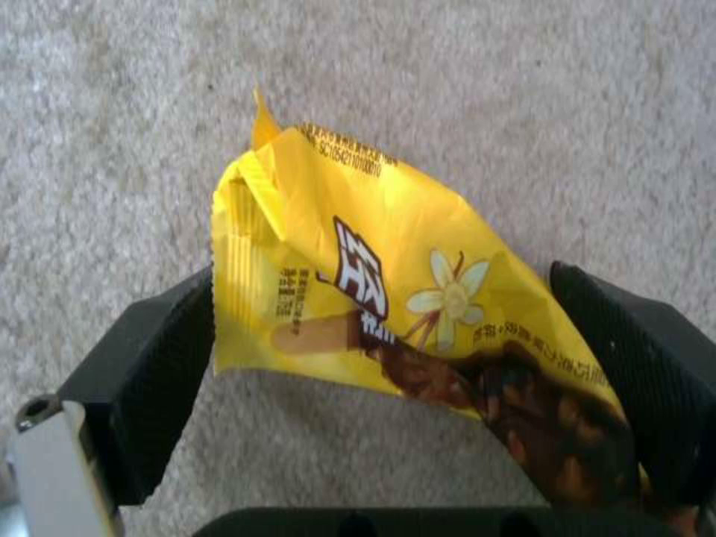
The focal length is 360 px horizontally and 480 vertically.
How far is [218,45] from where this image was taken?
0.119 metres

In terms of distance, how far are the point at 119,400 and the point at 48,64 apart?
9.6cm

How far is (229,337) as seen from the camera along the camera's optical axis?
0.099 metres

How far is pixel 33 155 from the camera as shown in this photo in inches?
4.47

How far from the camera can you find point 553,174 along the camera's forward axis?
13.1 centimetres

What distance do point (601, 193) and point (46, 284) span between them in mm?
192

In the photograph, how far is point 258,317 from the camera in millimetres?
96

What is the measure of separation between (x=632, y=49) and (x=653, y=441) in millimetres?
111

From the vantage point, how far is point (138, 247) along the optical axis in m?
0.118

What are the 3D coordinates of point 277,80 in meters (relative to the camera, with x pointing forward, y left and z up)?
(0.121, 0.027, 0.047)

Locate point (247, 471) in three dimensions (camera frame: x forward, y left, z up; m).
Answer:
(0.120, 0.037, -0.051)

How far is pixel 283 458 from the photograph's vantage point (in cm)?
12.1

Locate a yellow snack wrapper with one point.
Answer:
(373, 268)

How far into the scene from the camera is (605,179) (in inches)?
5.24

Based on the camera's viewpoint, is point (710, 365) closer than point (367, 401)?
Yes

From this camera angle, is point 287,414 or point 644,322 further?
point 287,414

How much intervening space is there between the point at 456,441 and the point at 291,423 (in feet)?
0.187
